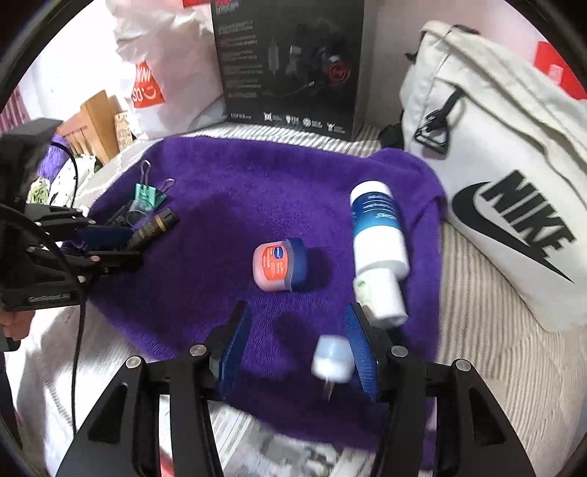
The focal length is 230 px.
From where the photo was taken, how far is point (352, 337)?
0.103m

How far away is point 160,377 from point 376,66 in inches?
15.44

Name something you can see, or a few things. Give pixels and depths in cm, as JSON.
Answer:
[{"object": "blurred white cap", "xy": [334, 358], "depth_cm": 10.5}, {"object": "jar", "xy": [279, 264], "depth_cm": 14.2}, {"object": "bottle", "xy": [378, 231], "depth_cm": 13.8}, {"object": "small white tube", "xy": [380, 297], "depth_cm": 12.0}]

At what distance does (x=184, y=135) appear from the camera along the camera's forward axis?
31.9 cm

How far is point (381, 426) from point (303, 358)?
67 mm

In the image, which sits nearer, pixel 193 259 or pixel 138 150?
pixel 193 259

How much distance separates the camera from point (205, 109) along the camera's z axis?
11.66 inches

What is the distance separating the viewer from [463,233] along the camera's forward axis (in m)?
0.175

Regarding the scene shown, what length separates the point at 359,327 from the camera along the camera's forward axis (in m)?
0.093

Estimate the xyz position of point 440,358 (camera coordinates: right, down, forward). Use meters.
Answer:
(0.100, 0.077, 0.122)

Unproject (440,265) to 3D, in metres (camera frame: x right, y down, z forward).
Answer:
(0.092, 0.010, 0.126)

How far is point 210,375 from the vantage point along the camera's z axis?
6.6 cm

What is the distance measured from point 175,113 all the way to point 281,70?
0.182m

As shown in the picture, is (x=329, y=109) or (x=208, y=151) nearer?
(x=208, y=151)

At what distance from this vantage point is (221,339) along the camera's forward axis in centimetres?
8.2

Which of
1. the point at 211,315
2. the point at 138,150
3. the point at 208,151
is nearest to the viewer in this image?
the point at 211,315

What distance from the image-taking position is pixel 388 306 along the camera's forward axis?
0.378 ft

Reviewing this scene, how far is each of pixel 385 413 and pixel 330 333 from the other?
0.065 meters
